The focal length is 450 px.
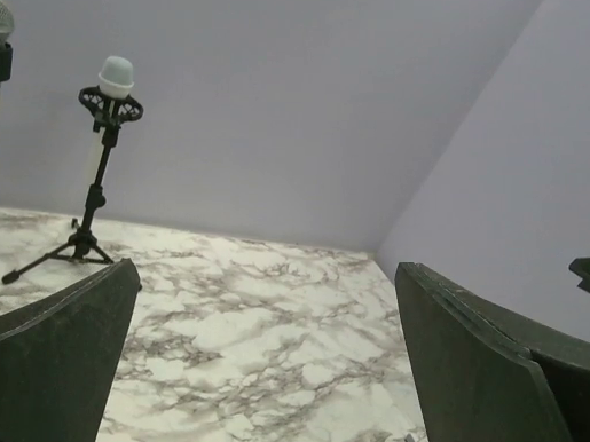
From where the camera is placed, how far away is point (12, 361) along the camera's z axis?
7.9 cm

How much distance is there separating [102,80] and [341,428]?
64.4cm

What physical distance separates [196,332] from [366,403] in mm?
316

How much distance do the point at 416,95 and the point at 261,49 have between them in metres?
0.389

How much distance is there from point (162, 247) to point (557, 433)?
2.841 ft

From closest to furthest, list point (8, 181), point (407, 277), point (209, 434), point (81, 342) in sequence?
1. point (81, 342)
2. point (407, 277)
3. point (209, 434)
4. point (8, 181)

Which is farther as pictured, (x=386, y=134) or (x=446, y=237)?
(x=446, y=237)

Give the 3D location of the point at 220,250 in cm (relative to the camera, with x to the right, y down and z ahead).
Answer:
(-15.9, 6.2, 95.9)

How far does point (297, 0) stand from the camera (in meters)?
0.766

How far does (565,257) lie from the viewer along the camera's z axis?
878 millimetres

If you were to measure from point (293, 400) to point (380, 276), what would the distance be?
541 millimetres

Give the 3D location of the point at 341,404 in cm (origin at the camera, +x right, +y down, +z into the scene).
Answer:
(7.8, 30.6, 74.9)

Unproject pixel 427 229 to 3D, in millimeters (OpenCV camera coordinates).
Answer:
(340, 22, 1155)

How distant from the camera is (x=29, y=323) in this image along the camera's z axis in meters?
0.090

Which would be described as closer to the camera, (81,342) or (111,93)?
(81,342)

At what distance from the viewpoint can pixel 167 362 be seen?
0.661 m

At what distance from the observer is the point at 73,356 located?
103 mm

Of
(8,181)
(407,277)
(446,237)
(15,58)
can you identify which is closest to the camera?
(407,277)

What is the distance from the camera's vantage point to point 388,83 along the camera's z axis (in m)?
0.950

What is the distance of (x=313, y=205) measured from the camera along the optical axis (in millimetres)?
1077

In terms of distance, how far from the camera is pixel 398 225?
4.056 ft

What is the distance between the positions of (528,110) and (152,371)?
0.911 metres

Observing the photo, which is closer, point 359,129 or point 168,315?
point 168,315
